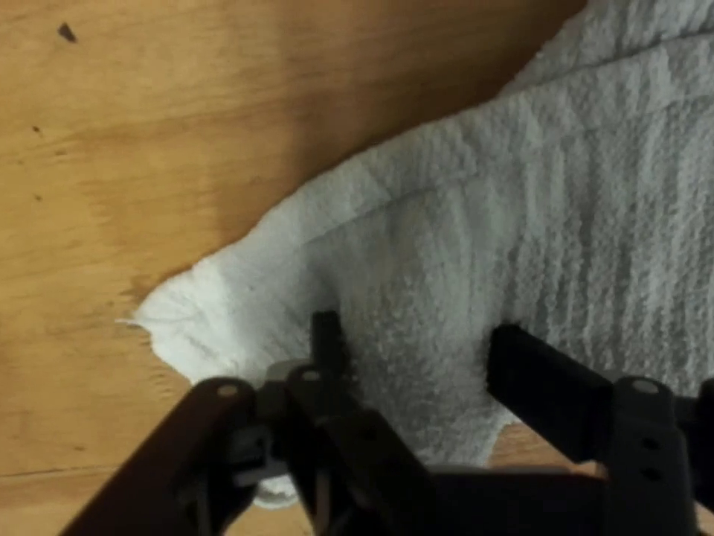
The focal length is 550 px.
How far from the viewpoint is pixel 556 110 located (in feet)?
0.424

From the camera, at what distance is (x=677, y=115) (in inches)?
5.04

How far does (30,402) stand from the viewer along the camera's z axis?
0.611 ft

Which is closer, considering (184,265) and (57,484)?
(184,265)

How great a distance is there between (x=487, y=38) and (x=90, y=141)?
106 millimetres

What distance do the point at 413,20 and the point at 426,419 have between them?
0.103 meters

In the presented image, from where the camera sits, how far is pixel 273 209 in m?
0.151

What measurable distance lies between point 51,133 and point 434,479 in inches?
5.17

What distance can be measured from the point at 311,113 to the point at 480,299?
0.214 ft

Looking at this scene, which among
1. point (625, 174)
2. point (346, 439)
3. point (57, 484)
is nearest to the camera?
point (346, 439)

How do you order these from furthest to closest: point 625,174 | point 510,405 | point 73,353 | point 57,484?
point 57,484
point 73,353
point 510,405
point 625,174

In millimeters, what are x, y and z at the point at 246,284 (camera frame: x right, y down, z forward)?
(-32, 5, 158)

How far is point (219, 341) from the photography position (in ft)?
0.545

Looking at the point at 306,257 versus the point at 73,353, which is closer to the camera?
the point at 306,257

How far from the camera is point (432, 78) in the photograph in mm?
135

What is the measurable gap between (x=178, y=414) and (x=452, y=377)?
0.246 ft

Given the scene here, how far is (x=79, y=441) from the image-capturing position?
0.193 m

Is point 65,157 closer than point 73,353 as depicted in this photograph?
Yes

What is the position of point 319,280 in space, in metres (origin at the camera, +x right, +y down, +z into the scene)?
(-0.011, 0.003, 0.153)

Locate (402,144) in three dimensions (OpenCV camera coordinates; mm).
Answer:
(11, -31, 139)

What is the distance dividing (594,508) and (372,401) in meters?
0.072

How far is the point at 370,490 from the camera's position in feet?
0.270

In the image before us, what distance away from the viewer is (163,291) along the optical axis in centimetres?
16.3
